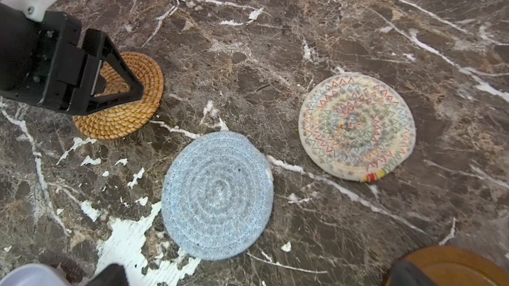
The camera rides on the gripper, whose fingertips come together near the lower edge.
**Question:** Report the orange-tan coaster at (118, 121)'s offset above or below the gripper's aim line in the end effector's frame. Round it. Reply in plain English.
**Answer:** The up/down offset of the orange-tan coaster at (118, 121) from the tool axis, in the tool frame, is 5 cm down.

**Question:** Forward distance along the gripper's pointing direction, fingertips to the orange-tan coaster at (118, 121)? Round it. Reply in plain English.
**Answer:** The remaining forward travel before the fingers are even with the orange-tan coaster at (118, 121) is 20 cm.

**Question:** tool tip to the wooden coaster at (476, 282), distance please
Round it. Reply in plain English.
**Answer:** The gap from the gripper tips to the wooden coaster at (476, 282) is around 20 cm.

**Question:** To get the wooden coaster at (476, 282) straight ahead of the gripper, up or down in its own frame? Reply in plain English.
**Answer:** For pointing at the wooden coaster at (476, 282), the required vertical shift in the tool frame is down.

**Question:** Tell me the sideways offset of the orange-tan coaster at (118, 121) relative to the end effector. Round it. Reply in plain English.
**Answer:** The side offset from the fingertips to the orange-tan coaster at (118, 121) works out to 14 cm to the left.

